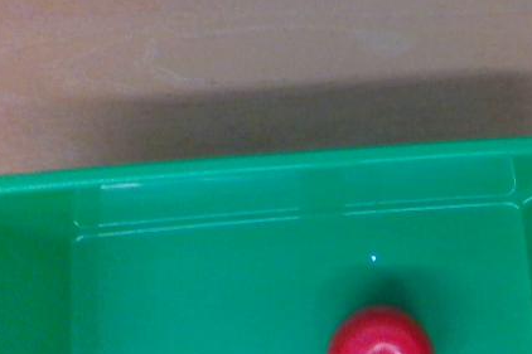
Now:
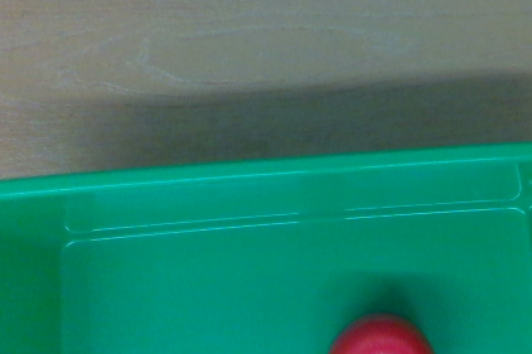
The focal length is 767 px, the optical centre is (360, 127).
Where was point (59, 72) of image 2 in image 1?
[68, 72]
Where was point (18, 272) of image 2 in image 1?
[29, 265]
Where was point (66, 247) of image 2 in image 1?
[75, 242]
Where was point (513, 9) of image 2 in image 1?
[508, 10]
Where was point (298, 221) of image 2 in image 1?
[299, 215]
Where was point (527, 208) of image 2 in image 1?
[521, 203]
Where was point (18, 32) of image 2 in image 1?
[27, 32]
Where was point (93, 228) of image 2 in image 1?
[101, 223]
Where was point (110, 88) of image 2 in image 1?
[117, 87]
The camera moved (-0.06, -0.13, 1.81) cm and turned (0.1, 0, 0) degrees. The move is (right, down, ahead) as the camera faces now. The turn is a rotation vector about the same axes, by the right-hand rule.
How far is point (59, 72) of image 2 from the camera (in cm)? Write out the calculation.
In image 1: (68, 72)
Lens distortion: small
With the camera's turn undone = (68, 72) rotated by (-0.1, 0, 0) degrees = (68, 73)
Parallax in x = 68 − 59 = 9 px, too small to triangulate
Depth by eye ≈ 59.3 cm
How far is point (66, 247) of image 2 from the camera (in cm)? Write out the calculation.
In image 1: (75, 242)
Lens distortion: small
With the camera's turn undone = (75, 242) rotated by (-0.1, 0, 0) degrees = (75, 243)
Parallax in x = 75 − 66 = 9 px, too small to triangulate
Depth by eye ≈ 56.9 cm
